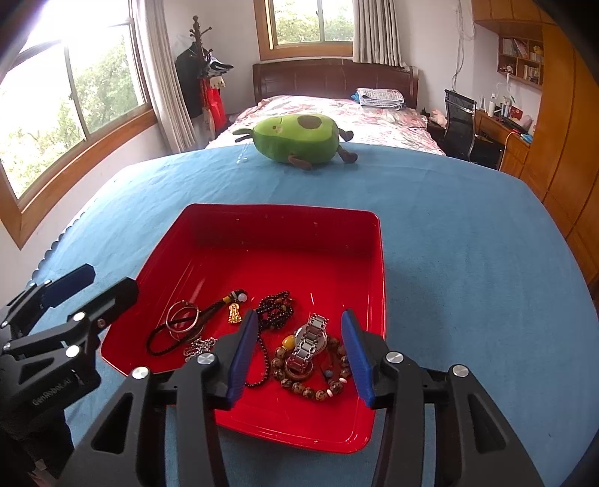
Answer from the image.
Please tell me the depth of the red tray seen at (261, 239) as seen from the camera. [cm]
Looks like 30.9 cm.
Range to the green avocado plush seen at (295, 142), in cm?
I'd estimate 41.0 cm.
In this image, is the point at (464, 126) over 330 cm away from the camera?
no
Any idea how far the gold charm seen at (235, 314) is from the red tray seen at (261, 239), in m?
approx 0.109 m
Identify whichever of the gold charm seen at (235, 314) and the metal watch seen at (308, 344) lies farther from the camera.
The gold charm lies farther out.
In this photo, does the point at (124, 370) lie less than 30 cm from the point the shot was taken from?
yes
